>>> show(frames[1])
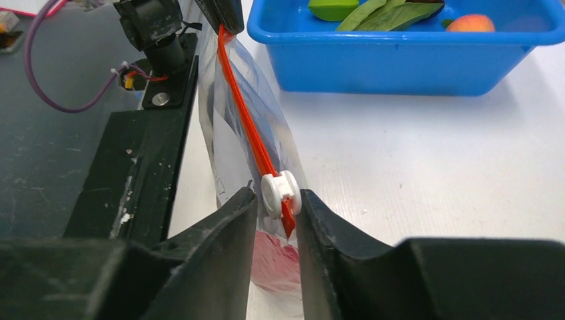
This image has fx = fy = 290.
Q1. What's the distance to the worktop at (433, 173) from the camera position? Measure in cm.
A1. 37.9 cm.

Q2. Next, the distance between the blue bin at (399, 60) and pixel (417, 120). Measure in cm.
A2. 9.7 cm.

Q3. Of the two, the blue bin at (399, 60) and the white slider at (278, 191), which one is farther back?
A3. The blue bin.

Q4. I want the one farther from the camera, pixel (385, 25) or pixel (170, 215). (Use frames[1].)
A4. Pixel (385, 25).

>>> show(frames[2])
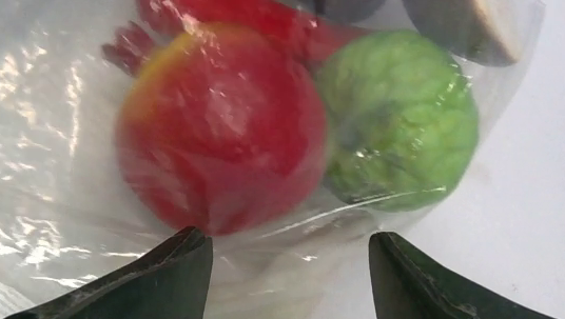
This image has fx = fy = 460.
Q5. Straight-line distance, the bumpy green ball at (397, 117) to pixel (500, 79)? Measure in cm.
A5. 13.6 cm.

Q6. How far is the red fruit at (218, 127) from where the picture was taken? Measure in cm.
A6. 13.7 cm.

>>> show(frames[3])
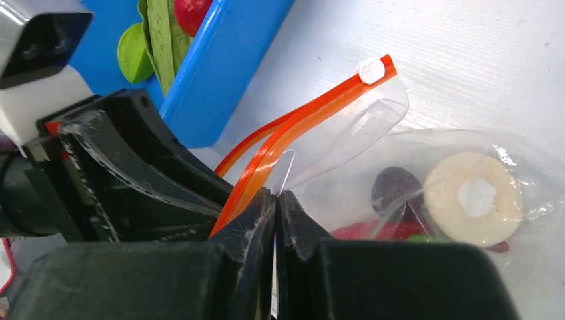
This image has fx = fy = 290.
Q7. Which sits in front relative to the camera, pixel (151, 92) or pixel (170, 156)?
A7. Pixel (170, 156).

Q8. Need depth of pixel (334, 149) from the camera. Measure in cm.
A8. 32.8 cm.

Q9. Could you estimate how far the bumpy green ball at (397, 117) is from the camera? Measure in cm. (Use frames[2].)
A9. 17.1 cm.

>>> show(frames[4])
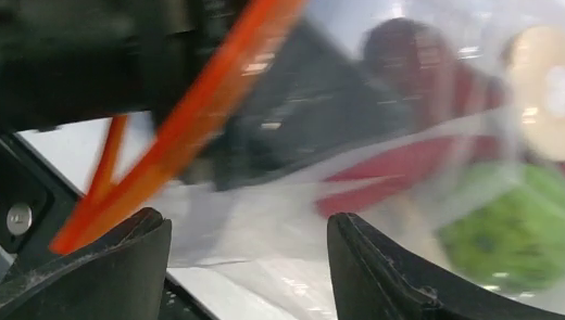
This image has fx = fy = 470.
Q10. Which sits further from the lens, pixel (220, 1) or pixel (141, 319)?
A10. Pixel (220, 1).

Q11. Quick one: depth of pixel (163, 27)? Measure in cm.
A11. 13.7 cm.

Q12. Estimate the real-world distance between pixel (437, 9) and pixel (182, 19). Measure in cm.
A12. 25.3 cm.

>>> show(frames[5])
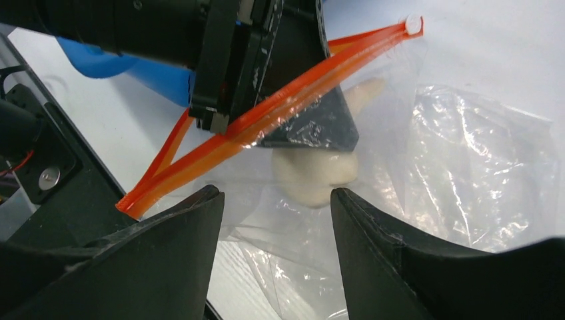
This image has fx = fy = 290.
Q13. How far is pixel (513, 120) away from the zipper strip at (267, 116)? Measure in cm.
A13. 23.5 cm.

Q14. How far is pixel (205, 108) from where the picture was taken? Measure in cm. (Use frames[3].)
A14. 34.8 cm.

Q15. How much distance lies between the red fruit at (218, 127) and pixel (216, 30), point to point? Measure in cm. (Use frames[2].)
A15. 3.6 cm.

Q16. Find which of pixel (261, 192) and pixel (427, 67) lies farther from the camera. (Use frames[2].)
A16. Pixel (427, 67).

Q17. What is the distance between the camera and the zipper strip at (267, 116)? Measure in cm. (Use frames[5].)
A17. 12.6 cm.

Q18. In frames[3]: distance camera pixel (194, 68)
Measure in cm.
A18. 28.7 cm.

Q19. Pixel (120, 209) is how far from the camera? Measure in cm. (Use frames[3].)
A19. 15.9 cm.

